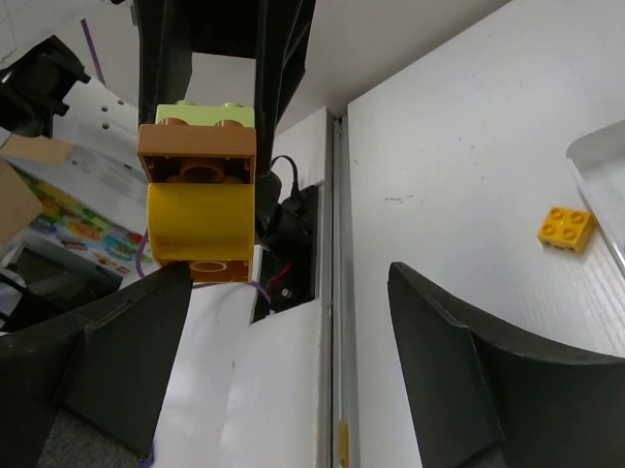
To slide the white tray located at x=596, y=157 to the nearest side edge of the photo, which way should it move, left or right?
right

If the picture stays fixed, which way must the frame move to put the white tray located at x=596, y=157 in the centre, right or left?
right

